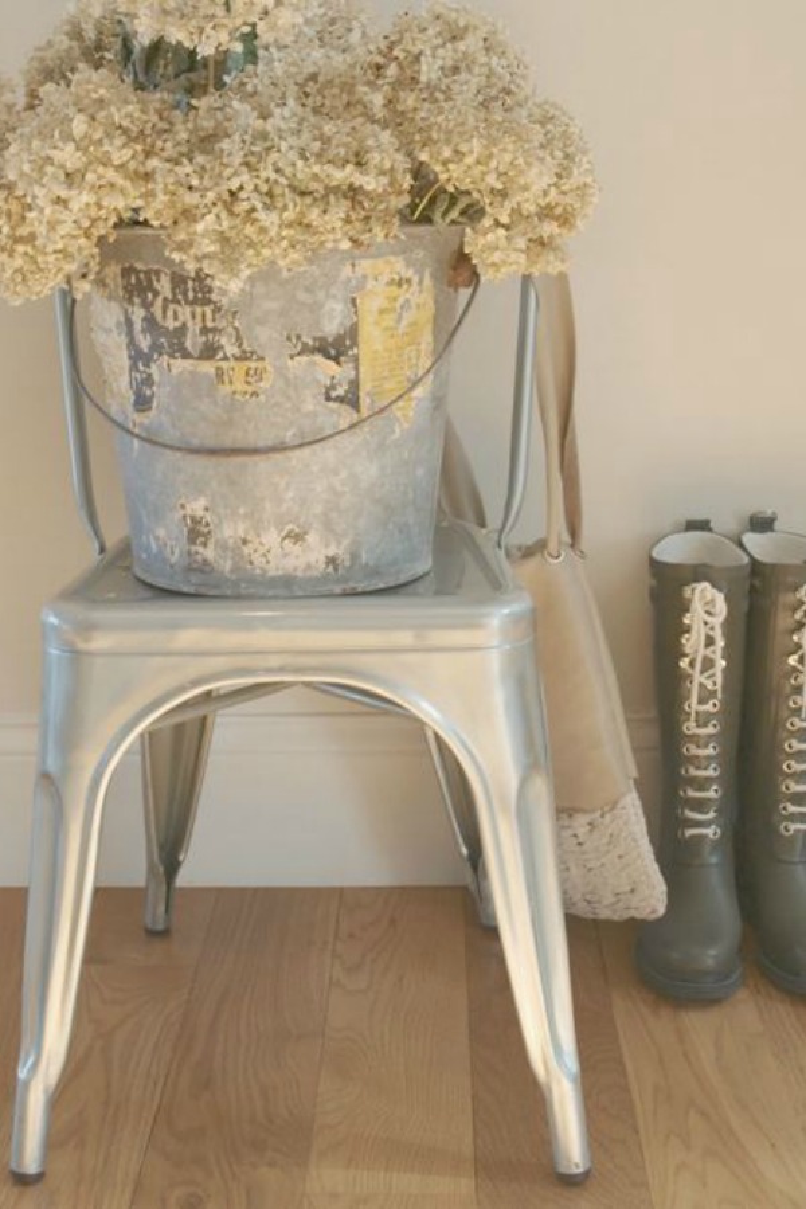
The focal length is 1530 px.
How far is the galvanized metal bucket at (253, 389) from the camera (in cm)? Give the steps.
Edges: (86, 299), (464, 299)
True size ~ 26.3 cm
Apparent size = 464 - 86 = 378 px
Depth = focal length * true size / apparent size = 1530 * 26.3 / 378 = 106.5 cm
